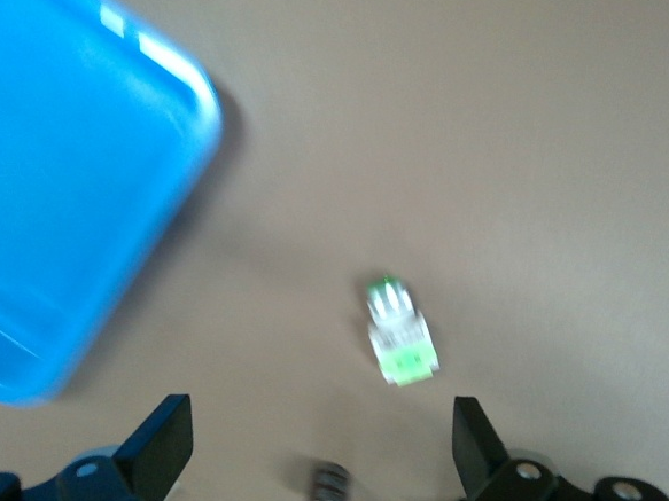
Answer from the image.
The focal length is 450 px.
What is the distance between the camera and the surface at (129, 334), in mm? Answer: 321mm
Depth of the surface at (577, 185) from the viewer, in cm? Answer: 28.9cm
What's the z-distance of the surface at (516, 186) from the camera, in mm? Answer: 292mm
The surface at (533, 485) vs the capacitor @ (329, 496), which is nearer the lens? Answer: The surface at (533, 485)
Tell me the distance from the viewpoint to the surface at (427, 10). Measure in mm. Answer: 285mm
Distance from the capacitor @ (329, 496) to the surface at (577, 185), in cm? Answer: 26.3cm
